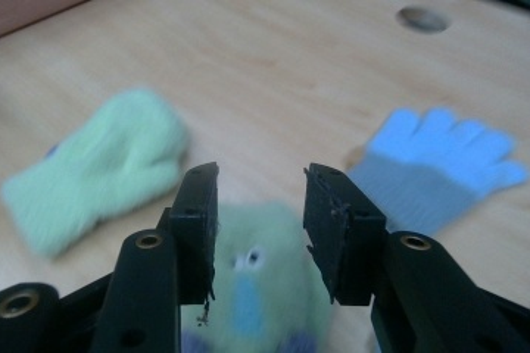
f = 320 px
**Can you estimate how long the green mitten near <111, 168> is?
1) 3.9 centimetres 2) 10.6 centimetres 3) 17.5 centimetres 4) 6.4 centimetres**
2

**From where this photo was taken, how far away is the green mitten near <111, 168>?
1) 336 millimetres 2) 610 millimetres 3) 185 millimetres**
3

